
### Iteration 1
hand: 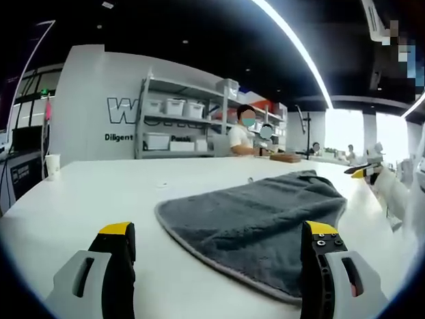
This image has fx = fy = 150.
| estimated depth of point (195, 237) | 6.8 inches |
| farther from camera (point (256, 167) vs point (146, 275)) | point (256, 167) |
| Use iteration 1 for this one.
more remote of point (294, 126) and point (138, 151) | point (294, 126) |
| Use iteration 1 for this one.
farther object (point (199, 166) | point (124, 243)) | point (199, 166) |

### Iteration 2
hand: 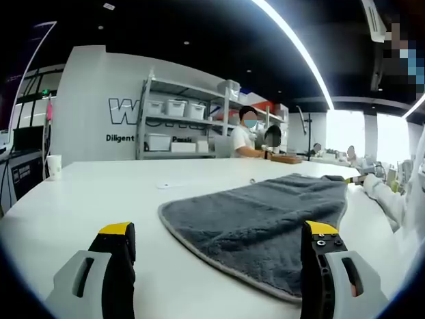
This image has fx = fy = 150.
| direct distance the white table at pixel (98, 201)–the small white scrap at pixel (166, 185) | 8.5 inches |

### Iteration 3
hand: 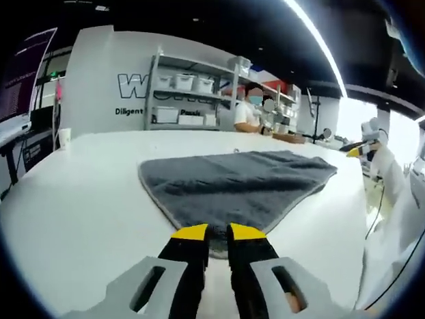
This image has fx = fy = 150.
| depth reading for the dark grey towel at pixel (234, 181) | 9.9 inches |
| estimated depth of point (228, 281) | 3.6 inches |
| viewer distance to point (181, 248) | 3.0 inches |
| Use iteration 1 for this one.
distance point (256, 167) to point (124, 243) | 32.1 inches |
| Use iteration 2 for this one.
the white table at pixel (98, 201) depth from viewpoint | 9.3 inches |
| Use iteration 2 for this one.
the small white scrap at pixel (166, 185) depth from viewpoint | 16.4 inches |
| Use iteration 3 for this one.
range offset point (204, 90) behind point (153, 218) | 81.9 inches |
